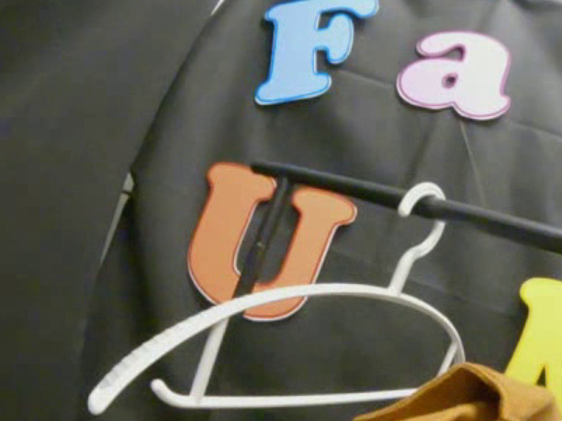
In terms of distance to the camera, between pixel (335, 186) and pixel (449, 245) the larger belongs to pixel (449, 245).
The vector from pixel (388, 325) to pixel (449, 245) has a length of 17 cm.
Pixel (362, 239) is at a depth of 71 cm.
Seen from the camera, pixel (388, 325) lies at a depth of 64 cm.
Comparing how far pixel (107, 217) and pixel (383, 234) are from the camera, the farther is pixel (107, 217).
